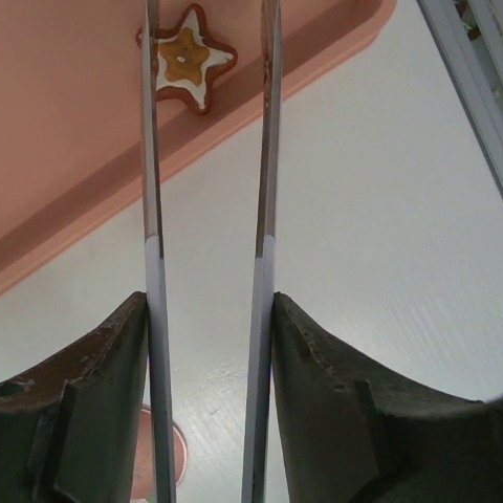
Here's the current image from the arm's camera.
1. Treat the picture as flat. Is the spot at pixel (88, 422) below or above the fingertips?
The spot at pixel (88, 422) appears below the fingertips in the picture.
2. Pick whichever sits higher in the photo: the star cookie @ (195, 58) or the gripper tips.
The star cookie @ (195, 58) is higher in the photo.
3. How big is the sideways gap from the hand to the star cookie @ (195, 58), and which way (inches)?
0.3 inches left.
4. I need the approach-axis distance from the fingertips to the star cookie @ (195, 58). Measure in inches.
Something like 5.1 inches.
